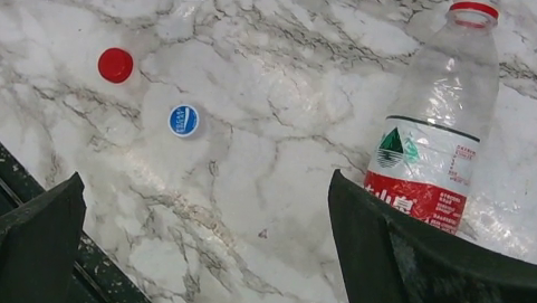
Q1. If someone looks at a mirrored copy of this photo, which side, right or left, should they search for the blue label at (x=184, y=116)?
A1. right

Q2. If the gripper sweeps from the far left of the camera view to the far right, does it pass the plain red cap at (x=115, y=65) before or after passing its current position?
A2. before

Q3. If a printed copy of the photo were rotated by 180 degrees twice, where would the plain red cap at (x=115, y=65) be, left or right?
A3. left

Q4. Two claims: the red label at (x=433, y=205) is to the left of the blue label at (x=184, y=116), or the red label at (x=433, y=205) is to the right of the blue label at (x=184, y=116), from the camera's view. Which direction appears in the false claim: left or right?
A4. left

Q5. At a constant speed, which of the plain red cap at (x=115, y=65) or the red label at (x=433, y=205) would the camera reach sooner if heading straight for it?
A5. the red label

